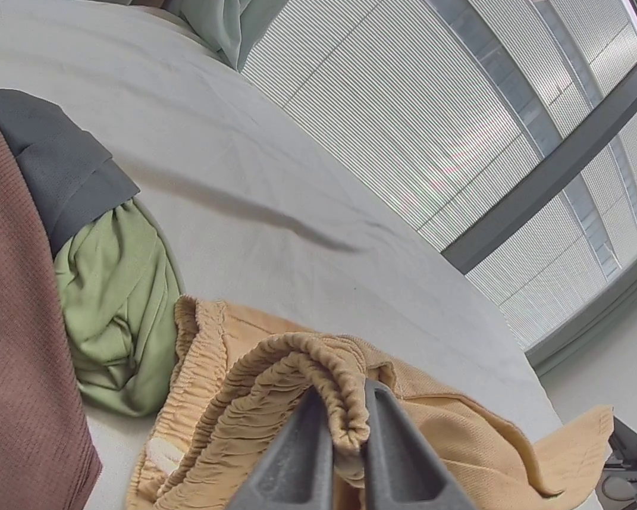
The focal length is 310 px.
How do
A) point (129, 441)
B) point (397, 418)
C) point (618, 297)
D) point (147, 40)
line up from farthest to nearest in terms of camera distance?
point (618, 297) > point (147, 40) > point (129, 441) > point (397, 418)

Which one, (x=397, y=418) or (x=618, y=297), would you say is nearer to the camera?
(x=397, y=418)

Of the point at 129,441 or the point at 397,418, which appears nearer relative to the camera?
the point at 397,418

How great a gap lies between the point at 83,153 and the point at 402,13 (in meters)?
1.115

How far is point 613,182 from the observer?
44.84 inches

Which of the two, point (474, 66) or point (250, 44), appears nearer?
point (250, 44)

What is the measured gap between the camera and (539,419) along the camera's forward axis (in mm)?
702

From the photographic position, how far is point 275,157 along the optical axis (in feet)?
1.967

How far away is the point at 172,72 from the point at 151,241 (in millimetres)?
480

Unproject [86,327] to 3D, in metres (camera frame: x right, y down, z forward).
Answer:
(-0.132, 0.043, 0.152)

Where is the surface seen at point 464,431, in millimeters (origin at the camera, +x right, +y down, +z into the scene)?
(43, 54, 80)

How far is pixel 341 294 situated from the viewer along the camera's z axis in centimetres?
43.4

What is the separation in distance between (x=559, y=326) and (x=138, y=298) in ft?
6.942

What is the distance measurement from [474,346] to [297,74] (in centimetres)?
102.4

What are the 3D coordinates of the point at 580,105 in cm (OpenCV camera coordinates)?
(121.5, -67.5, 102.6)

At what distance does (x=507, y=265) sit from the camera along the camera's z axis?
1394 millimetres

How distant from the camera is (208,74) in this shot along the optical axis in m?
0.658

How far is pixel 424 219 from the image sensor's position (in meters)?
1.330

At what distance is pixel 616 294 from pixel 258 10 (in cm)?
228.6

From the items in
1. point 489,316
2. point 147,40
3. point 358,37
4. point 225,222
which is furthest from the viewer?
point 489,316

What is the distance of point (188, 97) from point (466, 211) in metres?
1.240

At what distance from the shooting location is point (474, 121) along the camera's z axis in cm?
107.7

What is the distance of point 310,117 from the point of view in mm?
1059
